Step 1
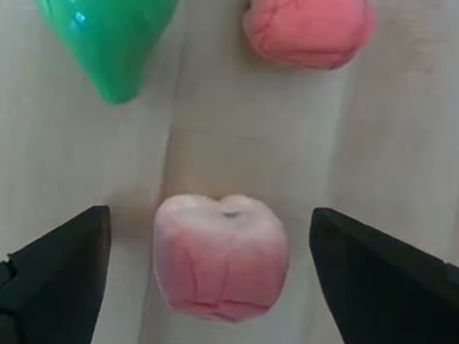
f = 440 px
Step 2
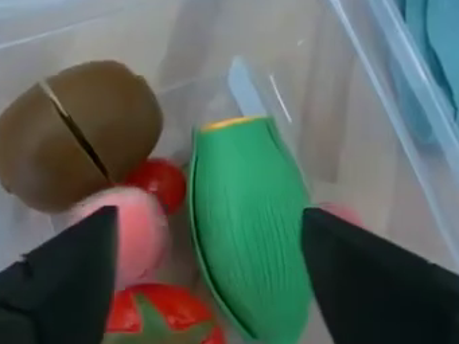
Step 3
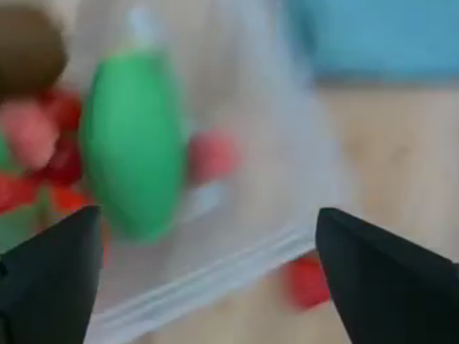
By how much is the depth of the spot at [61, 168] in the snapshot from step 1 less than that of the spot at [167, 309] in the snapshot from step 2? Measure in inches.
1.7 inches.
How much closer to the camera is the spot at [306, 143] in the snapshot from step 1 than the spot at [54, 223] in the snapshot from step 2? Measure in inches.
2.1 inches.
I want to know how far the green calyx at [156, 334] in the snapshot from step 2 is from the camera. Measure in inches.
5.5 inches.
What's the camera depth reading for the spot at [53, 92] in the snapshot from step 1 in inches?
3.8 inches.
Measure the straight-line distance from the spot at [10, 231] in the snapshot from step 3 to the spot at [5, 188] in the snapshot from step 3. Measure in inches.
0.5 inches.
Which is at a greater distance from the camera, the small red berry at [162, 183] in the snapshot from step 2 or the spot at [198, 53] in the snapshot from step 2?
The spot at [198, 53] in the snapshot from step 2.
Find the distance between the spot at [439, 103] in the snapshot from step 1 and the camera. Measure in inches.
5.2 inches.
